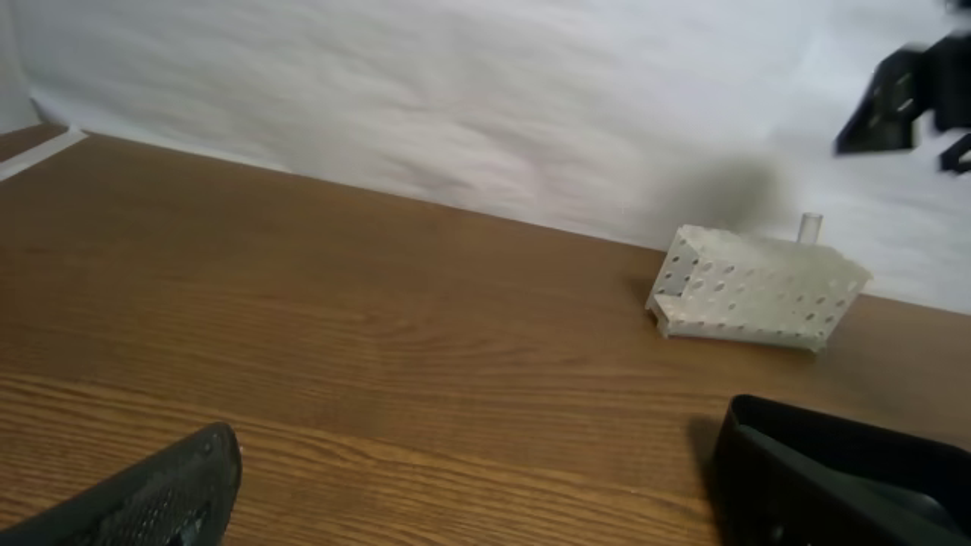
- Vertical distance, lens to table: 25 centimetres
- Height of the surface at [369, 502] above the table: 0 centimetres
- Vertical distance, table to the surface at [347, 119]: 8 centimetres
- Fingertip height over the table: 18 centimetres
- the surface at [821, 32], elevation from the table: 28 centimetres
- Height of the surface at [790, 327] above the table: 3 centimetres
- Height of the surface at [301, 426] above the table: 0 centimetres
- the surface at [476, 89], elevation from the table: 15 centimetres
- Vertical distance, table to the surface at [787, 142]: 16 centimetres
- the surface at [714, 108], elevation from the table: 18 centimetres
